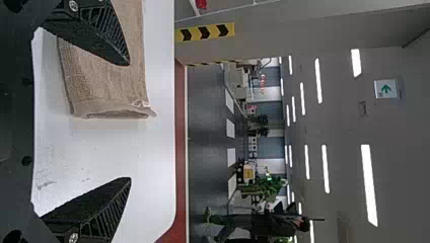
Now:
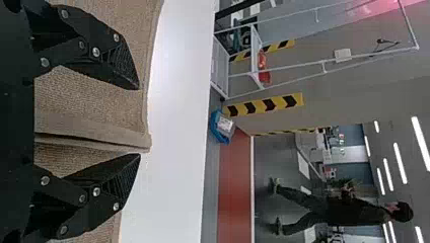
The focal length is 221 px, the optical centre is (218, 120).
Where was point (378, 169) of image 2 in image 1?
[287, 105]
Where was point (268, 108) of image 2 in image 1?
[202, 36]
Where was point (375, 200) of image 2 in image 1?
[282, 131]
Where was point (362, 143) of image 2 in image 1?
[278, 84]
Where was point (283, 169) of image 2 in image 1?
[212, 102]
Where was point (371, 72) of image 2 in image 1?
[290, 9]
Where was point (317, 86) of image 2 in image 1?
[247, 17]
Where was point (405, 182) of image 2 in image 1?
[303, 114]
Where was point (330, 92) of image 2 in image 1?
[256, 24]
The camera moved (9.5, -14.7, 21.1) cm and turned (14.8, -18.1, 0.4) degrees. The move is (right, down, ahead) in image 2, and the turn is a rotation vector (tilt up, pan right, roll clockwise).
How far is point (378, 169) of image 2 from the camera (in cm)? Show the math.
In image 1: (287, 105)
Lens distortion: small
Corrected for the turn = (287, 105) rotated by (-14.8, 18.1, -0.4) degrees = (378, 165)
Disparity in y = 165 - 169 = -4 px, too small to triangulate
Estimated depth ≈ 1012.8 cm
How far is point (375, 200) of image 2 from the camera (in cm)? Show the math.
In image 1: (282, 131)
Lens distortion: small
Corrected for the turn = (282, 131) rotated by (-14.8, 18.1, -0.4) degrees = (375, 197)
Disparity in y = 197 - 200 = -3 px, too small to triangulate
Estimated depth ≈ 1163.8 cm
